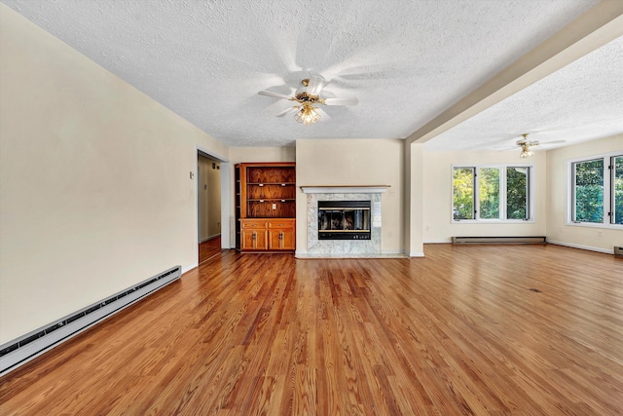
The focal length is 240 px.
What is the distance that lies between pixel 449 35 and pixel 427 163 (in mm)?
5691

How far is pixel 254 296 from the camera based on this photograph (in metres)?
3.13

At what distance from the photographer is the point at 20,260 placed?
1.85 m

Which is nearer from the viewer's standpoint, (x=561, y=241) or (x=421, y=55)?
(x=421, y=55)

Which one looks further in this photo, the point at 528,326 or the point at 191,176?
the point at 191,176

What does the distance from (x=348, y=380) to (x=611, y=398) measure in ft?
5.25

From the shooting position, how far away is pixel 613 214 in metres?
5.69

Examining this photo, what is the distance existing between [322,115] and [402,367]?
3.49 meters

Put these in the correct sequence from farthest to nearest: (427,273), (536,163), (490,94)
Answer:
1. (536,163)
2. (427,273)
3. (490,94)

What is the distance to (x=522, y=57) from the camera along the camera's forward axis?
2365 mm

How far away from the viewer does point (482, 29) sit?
200 centimetres

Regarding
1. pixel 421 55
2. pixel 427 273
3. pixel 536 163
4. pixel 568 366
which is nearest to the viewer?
pixel 568 366

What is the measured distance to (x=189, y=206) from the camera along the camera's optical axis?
430 cm

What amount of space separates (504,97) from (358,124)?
6.94 ft

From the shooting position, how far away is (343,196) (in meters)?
5.69

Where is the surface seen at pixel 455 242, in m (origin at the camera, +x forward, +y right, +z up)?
(7.12, 4.20, -1.00)

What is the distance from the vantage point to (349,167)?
18.5 feet

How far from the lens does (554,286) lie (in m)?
3.45

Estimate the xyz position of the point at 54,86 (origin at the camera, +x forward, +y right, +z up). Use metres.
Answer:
(2.11, -2.22, 1.05)

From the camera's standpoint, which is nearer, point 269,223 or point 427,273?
point 427,273

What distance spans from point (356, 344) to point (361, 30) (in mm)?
2618

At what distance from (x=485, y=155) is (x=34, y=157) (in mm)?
9131

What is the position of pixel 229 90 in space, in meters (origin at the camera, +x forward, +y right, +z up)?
(3.06, -1.03, 1.48)
